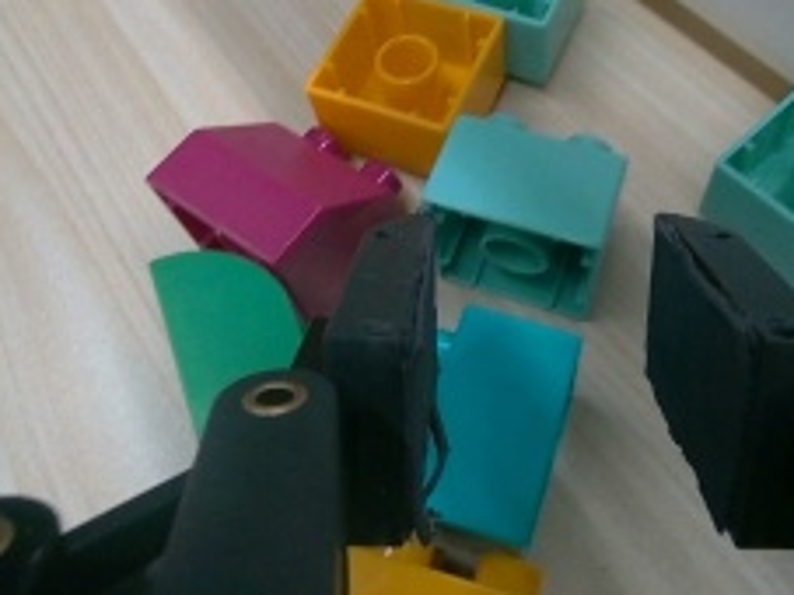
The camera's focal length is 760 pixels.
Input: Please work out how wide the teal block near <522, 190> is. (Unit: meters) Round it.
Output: ~0.03 m
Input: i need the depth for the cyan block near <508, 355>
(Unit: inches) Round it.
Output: ~4 in
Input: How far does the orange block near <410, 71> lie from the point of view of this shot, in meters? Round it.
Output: ~0.16 m
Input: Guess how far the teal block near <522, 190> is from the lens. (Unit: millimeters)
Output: ~128 mm
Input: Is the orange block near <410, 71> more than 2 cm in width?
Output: yes
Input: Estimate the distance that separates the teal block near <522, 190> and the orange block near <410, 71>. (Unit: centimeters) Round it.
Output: ~5 cm
